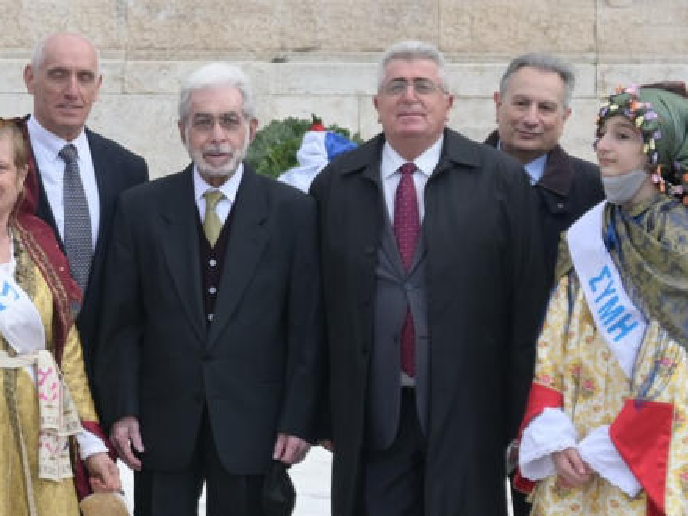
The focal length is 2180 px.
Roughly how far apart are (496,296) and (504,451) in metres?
0.42

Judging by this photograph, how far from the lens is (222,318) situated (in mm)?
5911

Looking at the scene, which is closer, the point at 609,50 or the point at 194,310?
the point at 194,310

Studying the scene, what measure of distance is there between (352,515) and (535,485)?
51 centimetres

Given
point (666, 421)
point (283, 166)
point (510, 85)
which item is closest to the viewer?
point (666, 421)

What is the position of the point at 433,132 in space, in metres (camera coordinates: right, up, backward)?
(0.25, 0.35, -6.03)

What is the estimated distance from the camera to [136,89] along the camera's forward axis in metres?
12.0

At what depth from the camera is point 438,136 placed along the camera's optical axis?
608 centimetres

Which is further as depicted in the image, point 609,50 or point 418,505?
point 609,50

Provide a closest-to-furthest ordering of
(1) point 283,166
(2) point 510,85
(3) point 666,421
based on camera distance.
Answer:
(3) point 666,421, (2) point 510,85, (1) point 283,166

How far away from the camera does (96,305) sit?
6.07 metres

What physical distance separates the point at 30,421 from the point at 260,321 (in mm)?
685

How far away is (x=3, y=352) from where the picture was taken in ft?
18.9

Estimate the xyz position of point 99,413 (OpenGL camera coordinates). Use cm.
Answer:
(-68, -43, -603)

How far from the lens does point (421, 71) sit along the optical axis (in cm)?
602

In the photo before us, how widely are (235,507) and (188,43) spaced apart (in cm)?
656

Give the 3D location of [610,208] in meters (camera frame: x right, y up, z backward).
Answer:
(0.70, 0.13, -5.80)

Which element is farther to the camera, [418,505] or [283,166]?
[283,166]

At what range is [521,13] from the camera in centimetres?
1217

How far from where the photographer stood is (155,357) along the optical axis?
594 cm

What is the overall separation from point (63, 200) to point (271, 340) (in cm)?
84

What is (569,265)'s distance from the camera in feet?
19.1

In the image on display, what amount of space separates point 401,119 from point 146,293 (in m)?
0.84
